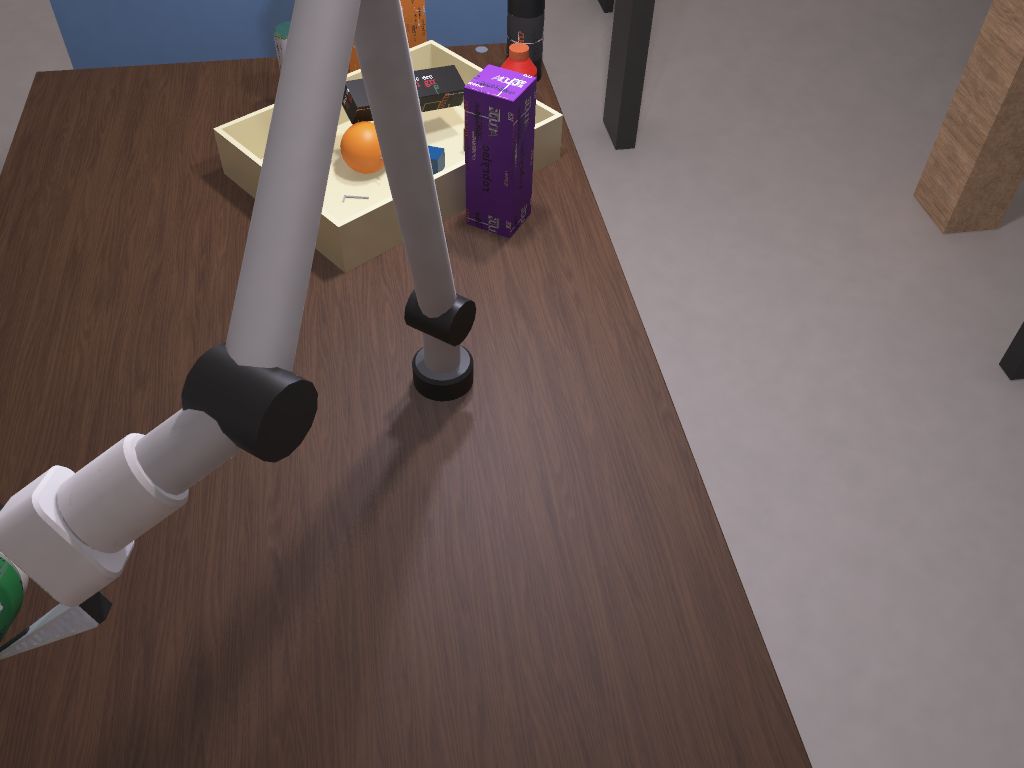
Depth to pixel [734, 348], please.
230 centimeters

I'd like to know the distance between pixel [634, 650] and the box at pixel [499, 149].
65 centimeters

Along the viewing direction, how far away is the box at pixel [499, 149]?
118 centimeters

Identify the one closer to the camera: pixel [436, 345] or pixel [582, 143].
pixel [436, 345]

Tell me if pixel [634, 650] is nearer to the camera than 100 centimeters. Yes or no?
yes

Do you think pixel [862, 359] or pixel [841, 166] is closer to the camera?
pixel [862, 359]

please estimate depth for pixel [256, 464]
100 centimeters

